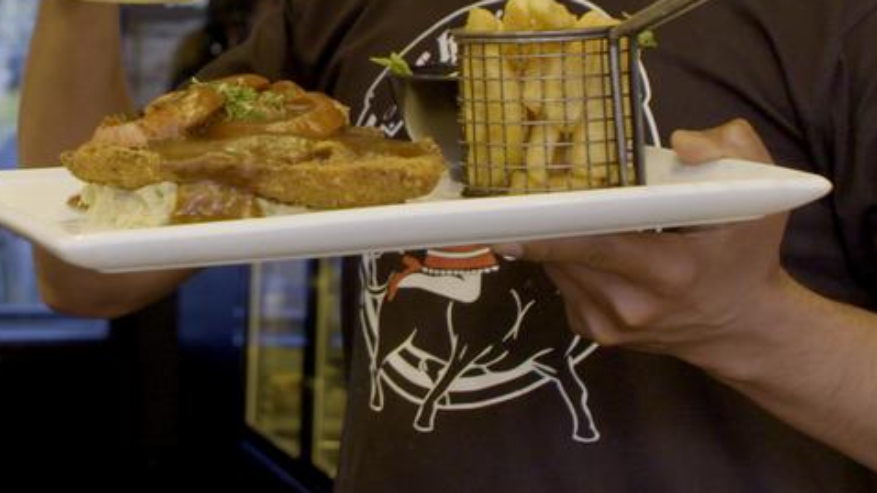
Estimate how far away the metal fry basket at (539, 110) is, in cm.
107.8
